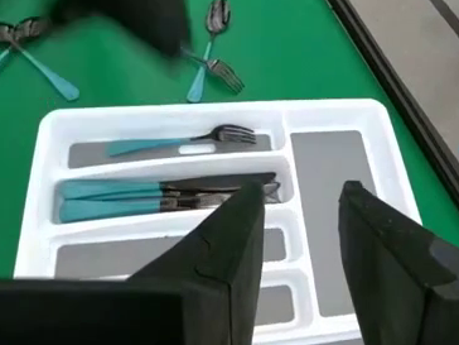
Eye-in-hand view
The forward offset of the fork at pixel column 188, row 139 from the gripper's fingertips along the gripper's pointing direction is 340mm.
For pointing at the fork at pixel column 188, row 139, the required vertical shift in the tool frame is down.
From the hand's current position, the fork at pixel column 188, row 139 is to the left.
